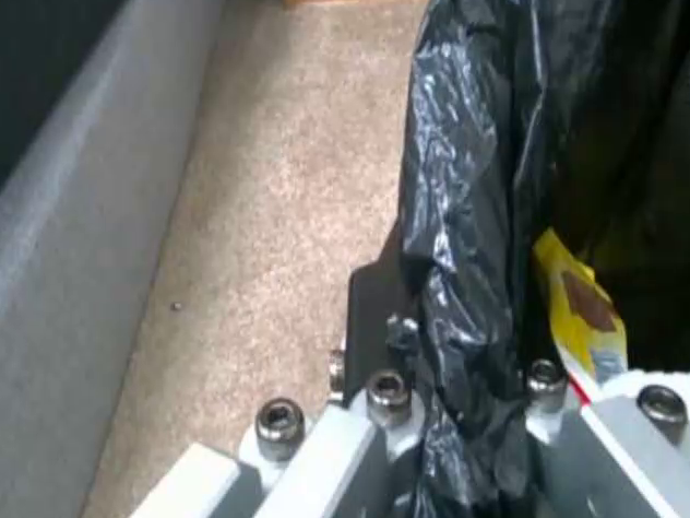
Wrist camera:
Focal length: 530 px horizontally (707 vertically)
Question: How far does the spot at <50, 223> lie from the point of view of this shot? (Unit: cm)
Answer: The camera is 41.2 centimetres from the spot at <50, 223>.

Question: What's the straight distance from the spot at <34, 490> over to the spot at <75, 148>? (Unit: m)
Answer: 0.206 metres or so.

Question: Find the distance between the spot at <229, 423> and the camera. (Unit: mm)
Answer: The camera is 487 millimetres from the spot at <229, 423>.

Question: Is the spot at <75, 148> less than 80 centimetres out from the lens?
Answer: yes

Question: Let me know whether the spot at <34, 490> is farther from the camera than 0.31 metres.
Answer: yes

